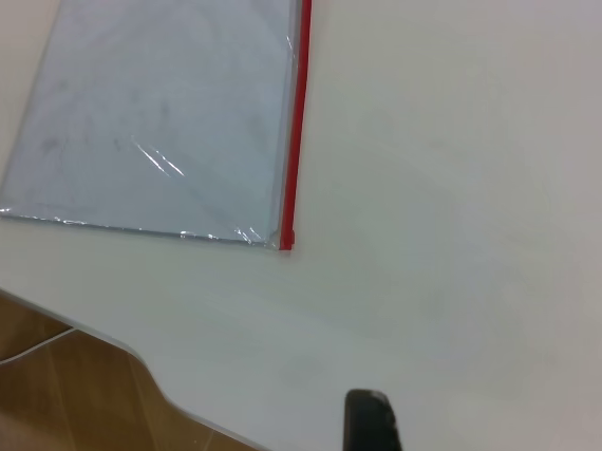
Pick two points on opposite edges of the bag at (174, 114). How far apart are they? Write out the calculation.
True span ≈ 23.3 cm
Edge pixels: (27, 103), (300, 125)
Span in pixels = sqrt((300 - 27)^2 + (125 - 103)^2) = 274 px
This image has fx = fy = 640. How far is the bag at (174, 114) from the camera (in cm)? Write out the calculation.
Depth = focal length * true span / span in pixels = 640 * 23.3 / 274 = 54.4 cm
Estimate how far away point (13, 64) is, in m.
0.567
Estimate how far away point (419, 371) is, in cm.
46.3
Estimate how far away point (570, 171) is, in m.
0.537
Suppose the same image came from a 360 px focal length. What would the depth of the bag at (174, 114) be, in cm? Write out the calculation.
Depth = focal length * true span / span in pixels = 360 * 23.3 / 274 = 30.6 cm
